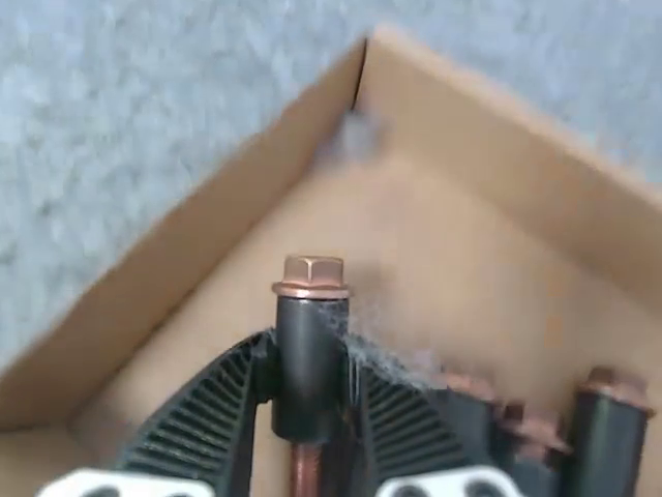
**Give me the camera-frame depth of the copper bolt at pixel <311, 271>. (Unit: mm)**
I'd say 116 mm.

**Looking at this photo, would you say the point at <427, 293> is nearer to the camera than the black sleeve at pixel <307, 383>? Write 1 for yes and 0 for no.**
0

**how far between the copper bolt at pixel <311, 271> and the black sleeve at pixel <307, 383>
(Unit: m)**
They're about 0.027 m apart.

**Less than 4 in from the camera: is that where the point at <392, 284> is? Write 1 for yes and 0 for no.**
0

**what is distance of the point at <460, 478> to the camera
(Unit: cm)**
Around 7.7 cm.

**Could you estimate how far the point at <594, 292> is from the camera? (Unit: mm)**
The camera is 184 mm from the point at <594, 292>.

